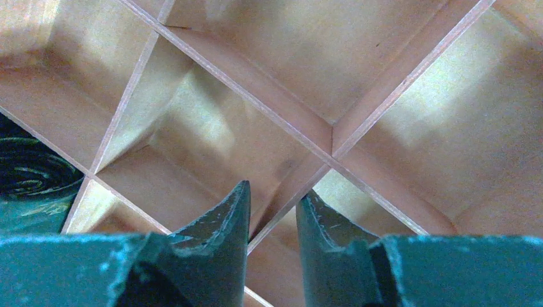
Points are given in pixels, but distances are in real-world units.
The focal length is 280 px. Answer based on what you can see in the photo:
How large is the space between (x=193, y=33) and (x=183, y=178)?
0.302ft

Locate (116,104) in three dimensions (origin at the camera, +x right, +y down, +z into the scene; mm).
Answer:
(-104, -33, 180)

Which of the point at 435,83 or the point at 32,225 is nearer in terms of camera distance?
the point at 435,83

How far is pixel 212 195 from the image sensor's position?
0.608 ft

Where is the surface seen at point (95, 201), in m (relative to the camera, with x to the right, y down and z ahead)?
(-0.114, 0.030, 0.175)

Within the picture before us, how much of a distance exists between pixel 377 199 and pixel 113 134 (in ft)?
0.436

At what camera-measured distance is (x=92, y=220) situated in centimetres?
18.9

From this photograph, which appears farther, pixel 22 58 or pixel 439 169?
pixel 22 58

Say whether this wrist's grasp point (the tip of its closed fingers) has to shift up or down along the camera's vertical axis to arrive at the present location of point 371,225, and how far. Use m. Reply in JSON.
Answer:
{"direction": "down", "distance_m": 0.026}

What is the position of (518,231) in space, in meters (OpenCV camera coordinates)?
(0.119, 0.038, 0.133)

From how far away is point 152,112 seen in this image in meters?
0.162

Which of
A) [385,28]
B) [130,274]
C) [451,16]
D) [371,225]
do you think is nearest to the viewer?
[130,274]

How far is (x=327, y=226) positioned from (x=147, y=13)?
4.27 inches

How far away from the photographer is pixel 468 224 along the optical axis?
0.150 meters

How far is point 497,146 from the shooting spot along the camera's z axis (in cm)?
14.1

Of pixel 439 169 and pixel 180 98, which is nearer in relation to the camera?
pixel 439 169

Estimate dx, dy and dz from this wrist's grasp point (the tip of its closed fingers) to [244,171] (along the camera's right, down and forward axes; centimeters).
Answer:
(-1.8, -0.6, 2.9)

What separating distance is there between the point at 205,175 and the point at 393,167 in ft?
0.384

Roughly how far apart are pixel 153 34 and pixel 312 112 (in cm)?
8.5

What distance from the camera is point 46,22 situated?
0.171 m

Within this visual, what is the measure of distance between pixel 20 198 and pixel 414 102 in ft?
0.774

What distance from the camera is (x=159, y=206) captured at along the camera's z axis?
157 millimetres

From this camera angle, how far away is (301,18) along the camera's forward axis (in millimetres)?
141

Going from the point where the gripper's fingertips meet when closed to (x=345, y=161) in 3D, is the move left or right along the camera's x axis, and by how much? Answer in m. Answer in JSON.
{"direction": "right", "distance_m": 0.033}

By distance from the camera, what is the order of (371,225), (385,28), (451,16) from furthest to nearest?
(371,225) > (385,28) > (451,16)

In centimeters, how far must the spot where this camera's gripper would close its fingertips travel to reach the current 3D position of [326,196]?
4.0

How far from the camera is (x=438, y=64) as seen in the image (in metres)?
0.135
